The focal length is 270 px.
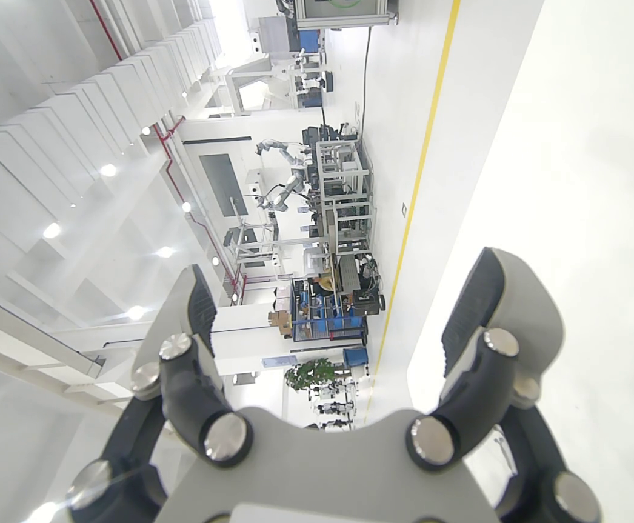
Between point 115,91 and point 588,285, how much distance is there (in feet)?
19.073

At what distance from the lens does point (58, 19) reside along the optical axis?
3.994m

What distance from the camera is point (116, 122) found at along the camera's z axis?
14.009ft

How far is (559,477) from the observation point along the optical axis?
0.061 m

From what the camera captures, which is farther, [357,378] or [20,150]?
[357,378]

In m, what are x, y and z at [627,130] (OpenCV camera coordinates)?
(0.217, -0.092, 0.171)

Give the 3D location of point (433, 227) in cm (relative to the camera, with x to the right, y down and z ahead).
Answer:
(93.4, -27.7, 209.1)

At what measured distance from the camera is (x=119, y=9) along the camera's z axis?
443.1 centimetres

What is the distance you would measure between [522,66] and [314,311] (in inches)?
216.34

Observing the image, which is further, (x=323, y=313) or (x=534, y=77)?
(x=323, y=313)

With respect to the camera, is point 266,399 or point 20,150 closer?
point 20,150

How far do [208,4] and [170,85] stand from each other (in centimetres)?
226.4

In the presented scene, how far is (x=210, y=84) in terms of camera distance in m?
6.466

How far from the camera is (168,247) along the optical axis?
656.9 cm

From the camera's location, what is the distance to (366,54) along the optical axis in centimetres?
359.4

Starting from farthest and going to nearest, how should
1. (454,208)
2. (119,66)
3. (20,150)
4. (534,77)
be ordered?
(119,66)
(20,150)
(454,208)
(534,77)

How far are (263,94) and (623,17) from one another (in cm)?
751.2

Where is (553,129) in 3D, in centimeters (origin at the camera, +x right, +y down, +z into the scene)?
(21.5, -12.0, 22.7)

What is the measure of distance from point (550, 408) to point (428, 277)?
2135mm

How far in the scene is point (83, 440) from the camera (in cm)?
512.9

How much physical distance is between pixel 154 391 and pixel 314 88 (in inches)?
293.71

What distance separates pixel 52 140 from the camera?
3.528 meters

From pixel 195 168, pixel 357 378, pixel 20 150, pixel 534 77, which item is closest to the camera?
pixel 534 77
